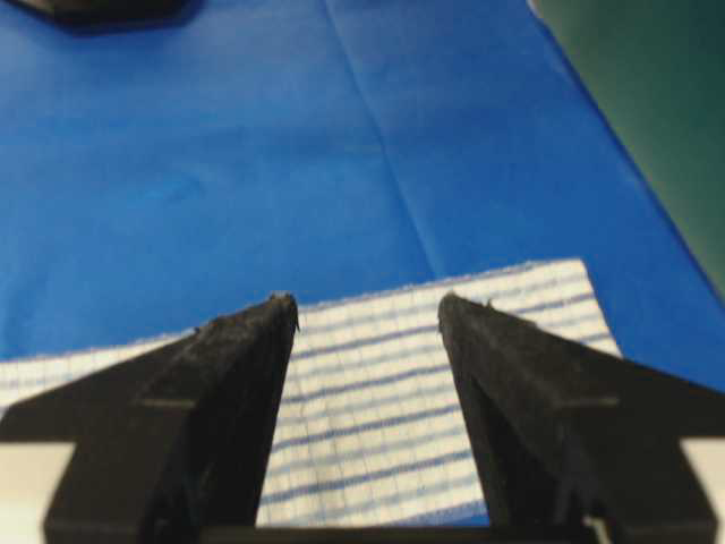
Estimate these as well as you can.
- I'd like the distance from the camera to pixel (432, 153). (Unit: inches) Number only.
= 21.4
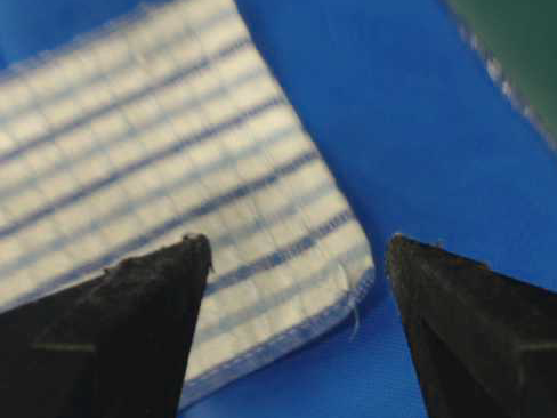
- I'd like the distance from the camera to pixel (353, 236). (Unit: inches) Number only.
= 10.5
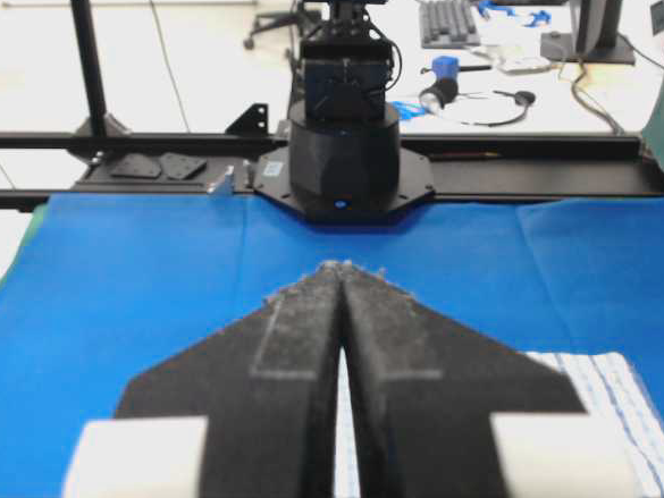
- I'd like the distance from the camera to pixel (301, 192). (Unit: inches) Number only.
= 31.5
